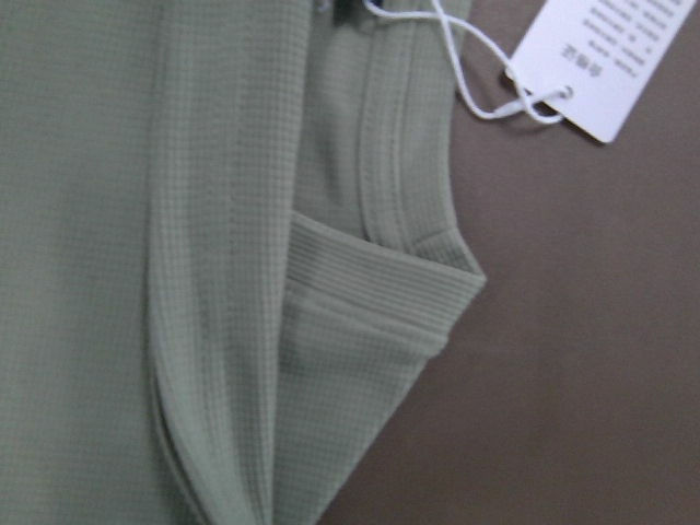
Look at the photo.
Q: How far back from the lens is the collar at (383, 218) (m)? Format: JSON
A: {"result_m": 0.144}
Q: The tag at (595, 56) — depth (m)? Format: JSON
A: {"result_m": 0.153}
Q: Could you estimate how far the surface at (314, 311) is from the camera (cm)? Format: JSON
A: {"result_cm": 14.1}
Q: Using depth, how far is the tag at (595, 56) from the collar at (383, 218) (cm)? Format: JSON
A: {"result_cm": 8.3}
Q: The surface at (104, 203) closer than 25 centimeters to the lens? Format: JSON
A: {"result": true}
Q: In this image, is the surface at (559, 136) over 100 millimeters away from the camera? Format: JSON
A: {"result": true}
